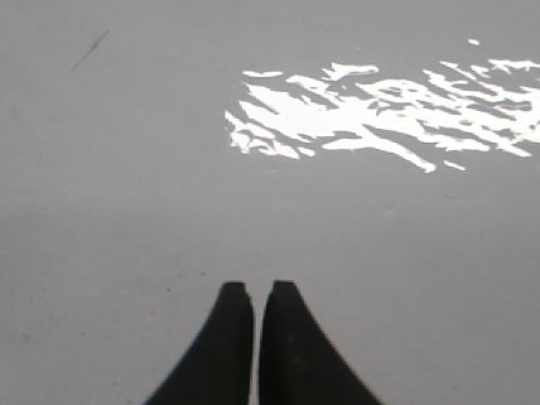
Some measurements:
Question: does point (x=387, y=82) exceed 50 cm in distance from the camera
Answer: no

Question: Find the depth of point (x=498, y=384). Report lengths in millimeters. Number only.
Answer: 183

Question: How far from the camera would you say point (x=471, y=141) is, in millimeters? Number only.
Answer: 204

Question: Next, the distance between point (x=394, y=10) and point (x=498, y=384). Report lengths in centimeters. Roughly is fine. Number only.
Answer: 12

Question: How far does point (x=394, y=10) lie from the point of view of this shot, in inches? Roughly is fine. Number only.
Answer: 8

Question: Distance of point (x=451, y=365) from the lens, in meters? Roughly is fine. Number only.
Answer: 0.18

